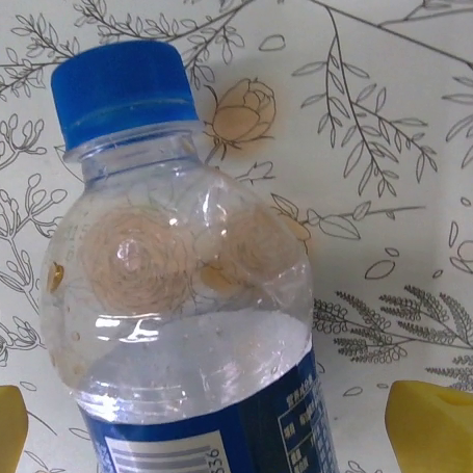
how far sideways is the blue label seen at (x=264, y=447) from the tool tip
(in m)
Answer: My estimate is 0.012 m to the right.
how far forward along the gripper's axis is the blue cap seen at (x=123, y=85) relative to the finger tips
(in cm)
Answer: The blue cap seen at (x=123, y=85) is 2.4 cm ahead.
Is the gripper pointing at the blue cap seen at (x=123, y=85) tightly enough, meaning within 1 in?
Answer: no
